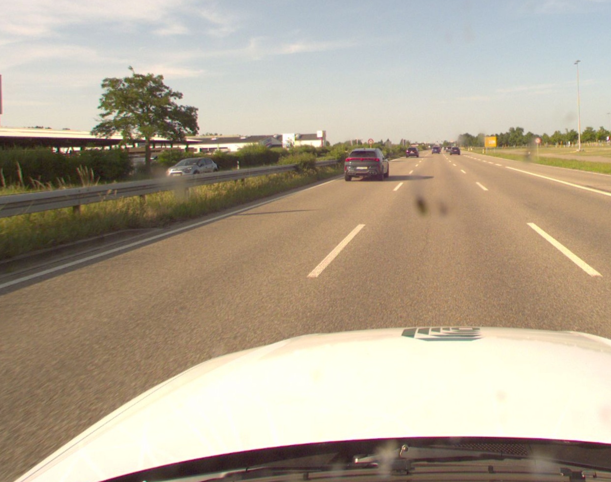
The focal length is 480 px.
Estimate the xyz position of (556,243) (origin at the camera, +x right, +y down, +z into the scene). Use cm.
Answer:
(387, 13, 690)

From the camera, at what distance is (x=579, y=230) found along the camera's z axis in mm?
7716

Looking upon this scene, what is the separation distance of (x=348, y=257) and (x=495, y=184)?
14.1 m

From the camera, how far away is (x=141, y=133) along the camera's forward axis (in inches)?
1972

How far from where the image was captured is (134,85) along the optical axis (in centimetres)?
5186

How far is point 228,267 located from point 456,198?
892 cm

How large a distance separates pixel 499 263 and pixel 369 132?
44339 mm

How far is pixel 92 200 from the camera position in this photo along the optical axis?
33.4 ft

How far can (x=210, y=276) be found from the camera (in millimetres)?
6533

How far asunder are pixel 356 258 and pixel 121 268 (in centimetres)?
303

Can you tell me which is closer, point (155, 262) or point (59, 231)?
point (155, 262)

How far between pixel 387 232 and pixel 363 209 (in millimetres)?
3541

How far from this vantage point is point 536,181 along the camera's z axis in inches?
777

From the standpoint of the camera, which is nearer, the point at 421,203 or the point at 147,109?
the point at 421,203

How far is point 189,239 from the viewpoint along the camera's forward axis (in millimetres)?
9245

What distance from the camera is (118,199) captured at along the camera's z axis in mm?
11122

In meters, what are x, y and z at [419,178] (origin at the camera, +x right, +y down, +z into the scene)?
(5.80, -3.03, 23.97)

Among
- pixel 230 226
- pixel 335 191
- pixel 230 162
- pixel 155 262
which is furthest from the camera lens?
pixel 230 162

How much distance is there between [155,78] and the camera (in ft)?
176

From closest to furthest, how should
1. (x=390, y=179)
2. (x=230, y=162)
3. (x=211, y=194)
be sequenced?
(x=211, y=194) → (x=390, y=179) → (x=230, y=162)

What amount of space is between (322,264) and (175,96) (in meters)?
52.6

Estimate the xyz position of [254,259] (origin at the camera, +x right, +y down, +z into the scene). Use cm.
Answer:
(-64, 23, 738)

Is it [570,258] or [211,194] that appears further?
[211,194]
